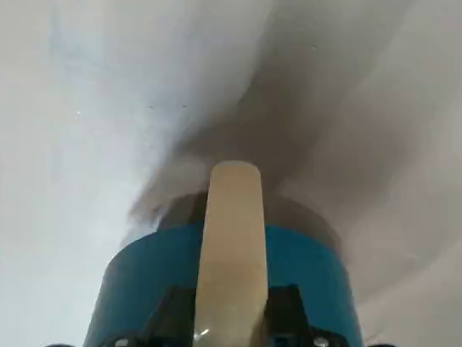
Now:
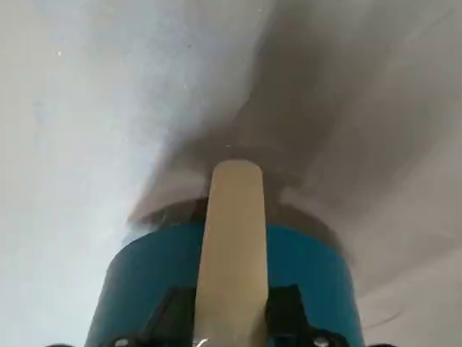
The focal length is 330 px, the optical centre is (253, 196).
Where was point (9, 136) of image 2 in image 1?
[29, 179]
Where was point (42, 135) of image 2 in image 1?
[57, 178]
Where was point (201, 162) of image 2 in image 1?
[193, 199]
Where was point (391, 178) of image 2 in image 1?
[356, 210]
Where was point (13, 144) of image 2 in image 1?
[31, 186]
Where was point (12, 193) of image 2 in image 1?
[25, 228]
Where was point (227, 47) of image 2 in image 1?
[213, 109]
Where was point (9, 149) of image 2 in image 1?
[27, 190]
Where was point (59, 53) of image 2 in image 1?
[77, 114]
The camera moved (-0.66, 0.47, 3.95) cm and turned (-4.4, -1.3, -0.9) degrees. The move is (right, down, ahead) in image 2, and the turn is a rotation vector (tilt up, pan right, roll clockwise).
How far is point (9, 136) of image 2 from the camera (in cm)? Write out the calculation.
Match in image 1: (29, 179)
Lens distortion: small
Without the rotation = (29, 179) rotated by (4.4, 1.3, 0.9) degrees = (39, 150)
Parallax in x = 39 - 9 = 30 px
Pixels from centre = 39 - 253 = -214 px
Depth = (focal length × move right - pixels from centre × move ahead) / parallax = (330 × (-0.66) - (-214) × 3.95) / 30 = (-217.8 - (-845.3)) / 30 = 627.5 / 30 = 20.9 cm
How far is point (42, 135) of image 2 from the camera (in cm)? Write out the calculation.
Match in image 1: (57, 178)
Lens distortion: small
Without the rotation = (57, 178) rotated by (4.4, 1.3, 0.9) degrees = (66, 150)
Parallax in x = 66 - 42 = 24 px
Pixels from centre = 66 - 253 = -187 px
Depth = (focal length × move right - pixels from centre × move ahead) / parallax = (330 × (-0.66) - (-187) × 3.95) / 24 = (-217.8 - (-738.65)) / 24 = 520.85 / 24 = 21.7 cm
